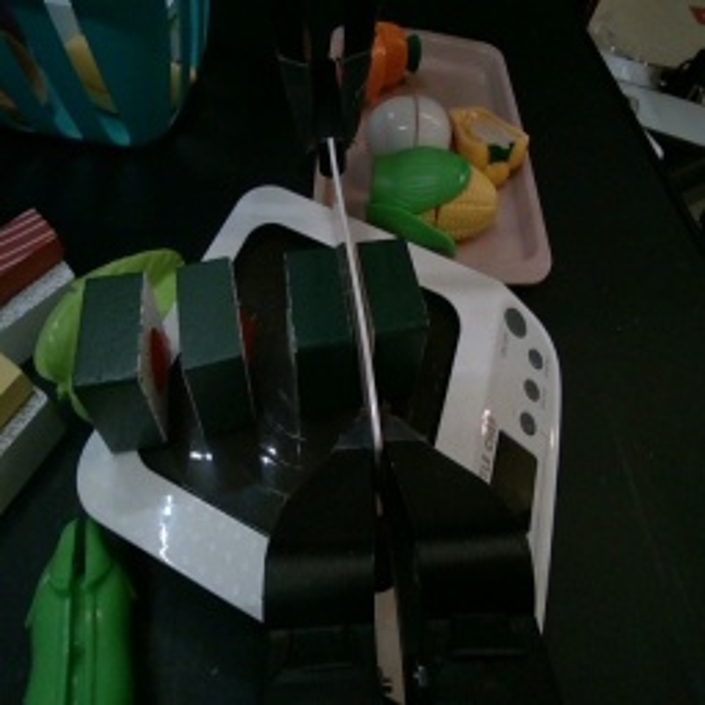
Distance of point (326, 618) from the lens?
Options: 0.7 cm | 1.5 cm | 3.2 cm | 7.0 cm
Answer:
7.0 cm
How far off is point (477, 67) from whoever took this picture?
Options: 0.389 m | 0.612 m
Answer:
0.389 m
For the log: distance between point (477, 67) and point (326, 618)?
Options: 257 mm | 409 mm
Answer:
409 mm
